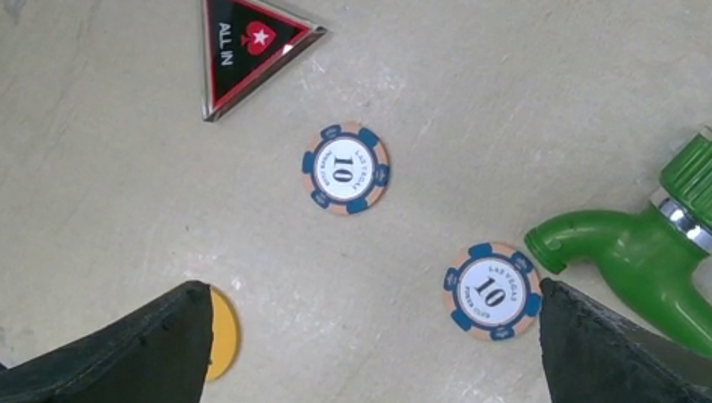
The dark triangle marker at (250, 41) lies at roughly 29.8 centimeters from the camera.
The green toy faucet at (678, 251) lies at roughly 22.4 centimeters from the camera.
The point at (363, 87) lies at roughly 28.7 centimeters from the camera.
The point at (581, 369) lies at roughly 11.4 centimeters from the camera.
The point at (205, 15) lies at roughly 30.6 centimeters from the camera.
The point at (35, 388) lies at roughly 8.4 centimeters from the camera.
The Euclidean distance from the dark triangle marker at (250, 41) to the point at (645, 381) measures 24.7 centimeters.
